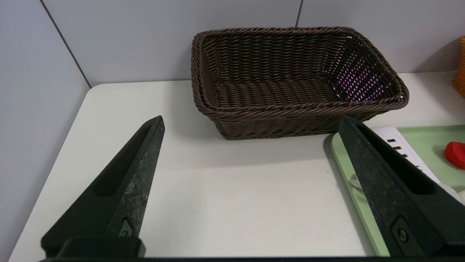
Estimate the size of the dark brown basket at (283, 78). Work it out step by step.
True span ≈ 29.7 cm
Edges: (192, 85), (398, 77)
Span in the image = √((398 − 192)² + (85 − 77)²) = 206 px
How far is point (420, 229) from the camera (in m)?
0.067
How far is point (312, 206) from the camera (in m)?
0.315
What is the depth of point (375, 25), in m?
0.425
